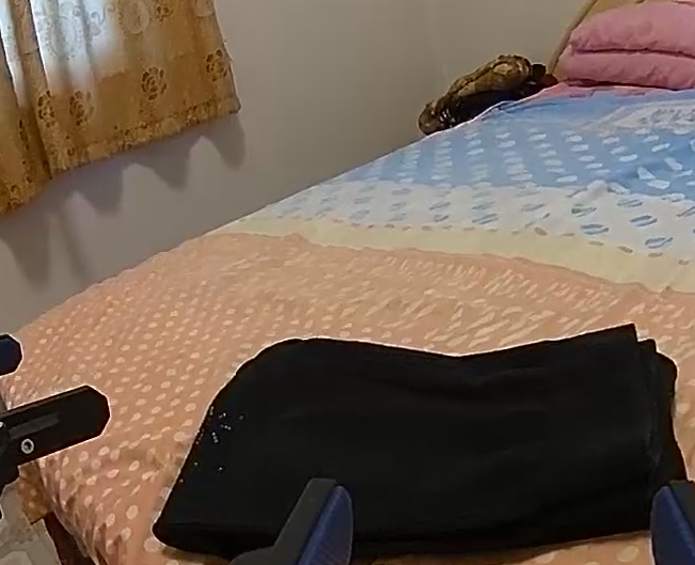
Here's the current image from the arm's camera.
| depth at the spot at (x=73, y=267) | 5.4 ft |
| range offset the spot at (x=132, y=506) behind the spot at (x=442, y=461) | 0.3 ft |
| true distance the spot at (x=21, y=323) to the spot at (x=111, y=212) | 1.2 ft |
